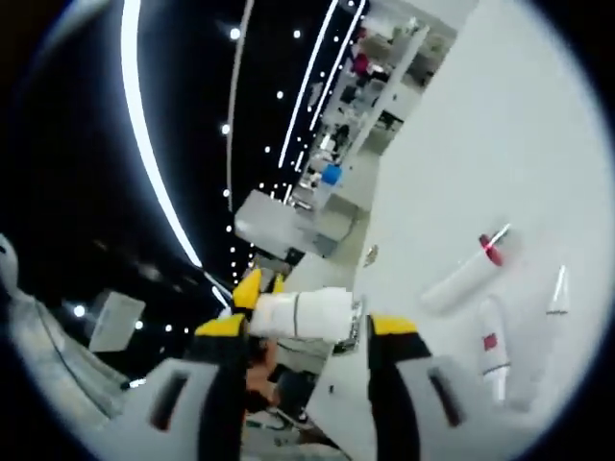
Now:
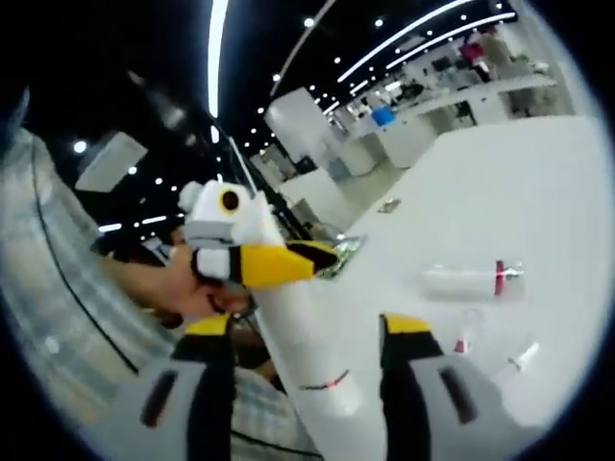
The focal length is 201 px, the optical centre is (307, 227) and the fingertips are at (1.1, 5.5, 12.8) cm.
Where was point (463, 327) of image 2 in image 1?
[486, 320]
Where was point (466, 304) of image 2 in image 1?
[478, 297]
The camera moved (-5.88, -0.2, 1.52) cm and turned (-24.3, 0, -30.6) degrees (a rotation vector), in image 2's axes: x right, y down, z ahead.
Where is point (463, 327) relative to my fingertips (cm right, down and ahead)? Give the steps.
In image 1: (486, 320)
Lens distortion: too large to triangulate
Estimated depth ≈ 15.5 cm
Right of the camera ≈ 17.9 cm
Down from the camera ≈ 11.5 cm
Offset = (right, down, depth) - fingertips = (17.9, 11.5, 15.5) - (1.1, 5.5, 12.8) = (16.8, 6.0, 2.7) cm
Would the fingertips close on that exact spot? no
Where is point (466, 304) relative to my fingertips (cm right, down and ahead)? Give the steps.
In image 1: (478, 297)
Lens distortion: too large to triangulate
Estimated depth ≈ 19.0 cm
Right of the camera ≈ 21.3 cm
Down from the camera ≈ 10.3 cm
Offset = (right, down, depth) - fingertips = (21.3, 10.3, 19.0) - (1.1, 5.5, 12.8) = (20.2, 4.8, 6.2) cm
Would the fingertips close on that exact spot? no
